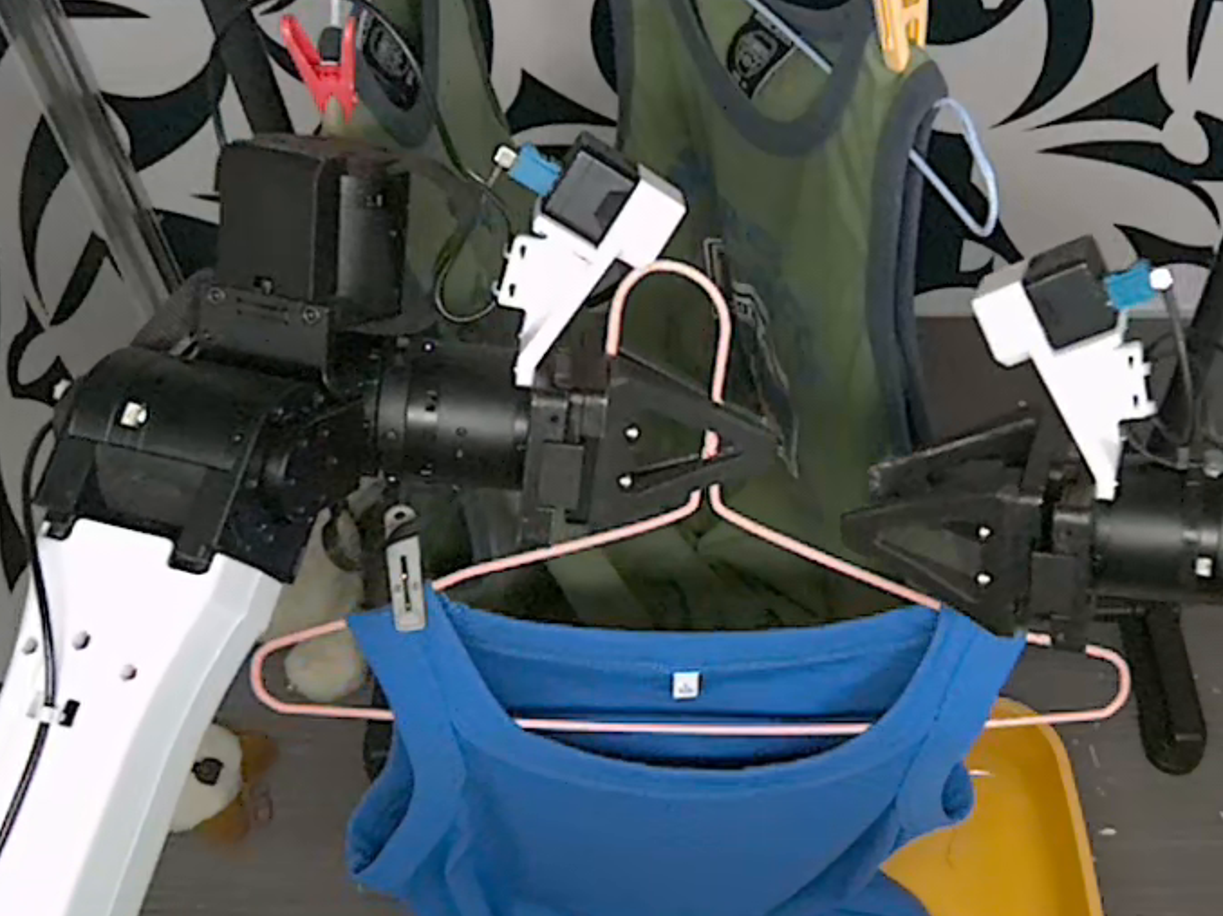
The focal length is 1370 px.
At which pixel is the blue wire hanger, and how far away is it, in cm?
(954, 154), 115.8 cm
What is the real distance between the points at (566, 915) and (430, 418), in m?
0.386
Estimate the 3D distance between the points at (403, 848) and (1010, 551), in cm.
36.6
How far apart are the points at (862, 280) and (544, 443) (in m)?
0.255
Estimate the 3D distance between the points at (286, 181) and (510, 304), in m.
0.094
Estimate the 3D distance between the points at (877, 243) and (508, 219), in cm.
22.6
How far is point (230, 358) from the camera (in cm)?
49.1
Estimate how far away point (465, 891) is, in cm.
71.7
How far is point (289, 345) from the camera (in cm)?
48.5
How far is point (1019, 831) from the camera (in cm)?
93.5
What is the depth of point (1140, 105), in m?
1.108
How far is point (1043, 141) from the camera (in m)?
1.123
